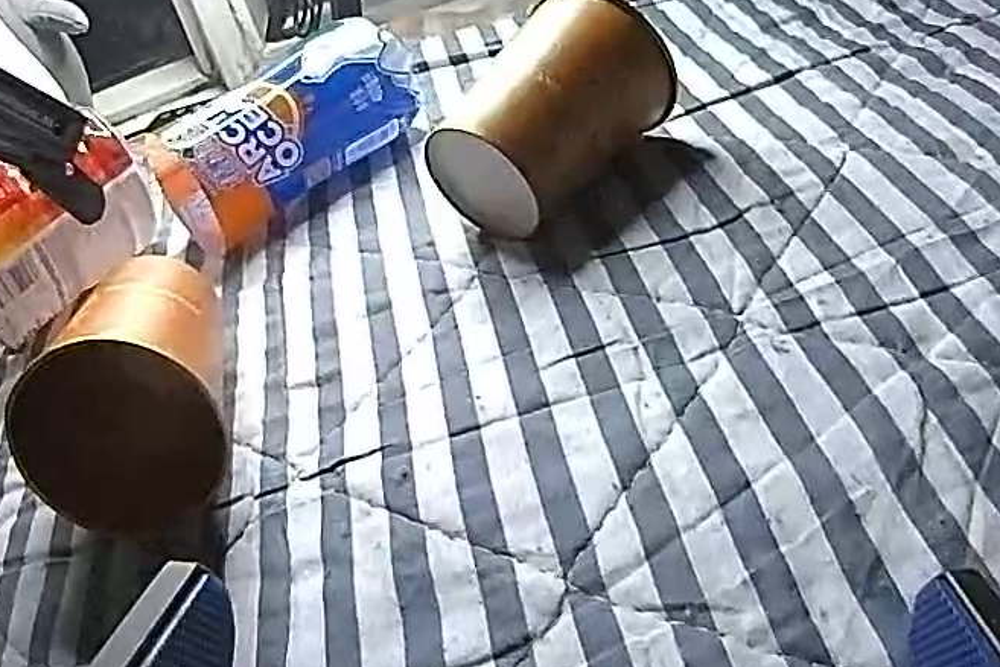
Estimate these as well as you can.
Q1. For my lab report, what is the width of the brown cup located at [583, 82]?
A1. Best guess: 60 millimeters.

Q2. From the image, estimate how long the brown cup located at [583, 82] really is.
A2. Roughly 106 millimeters at its longest.

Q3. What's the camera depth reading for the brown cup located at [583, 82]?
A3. Somewhere near 347 millimeters.

